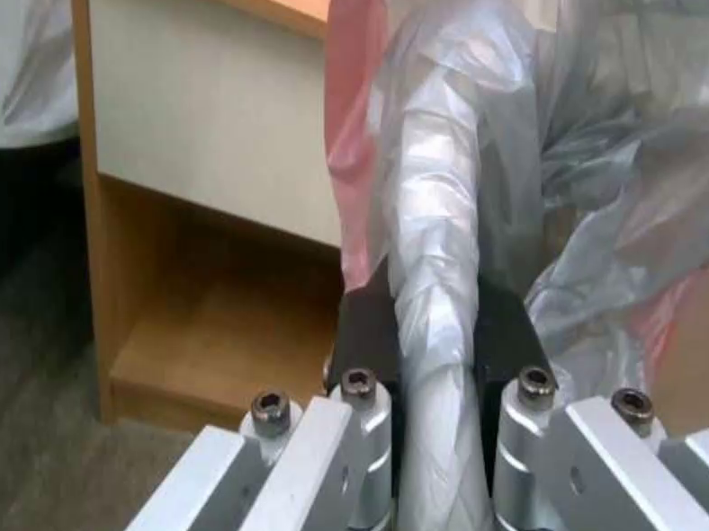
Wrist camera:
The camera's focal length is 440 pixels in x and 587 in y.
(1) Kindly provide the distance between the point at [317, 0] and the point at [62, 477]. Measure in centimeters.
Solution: About 48.0 centimeters.
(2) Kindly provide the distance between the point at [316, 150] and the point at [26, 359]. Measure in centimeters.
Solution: About 46.4 centimeters.
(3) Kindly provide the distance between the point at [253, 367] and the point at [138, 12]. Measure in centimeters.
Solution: About 36.6 centimeters.
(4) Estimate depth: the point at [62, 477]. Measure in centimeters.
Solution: About 51.5 centimeters.
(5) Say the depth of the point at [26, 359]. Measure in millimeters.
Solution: About 594 millimeters.
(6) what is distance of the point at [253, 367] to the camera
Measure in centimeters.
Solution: About 62.5 centimeters.
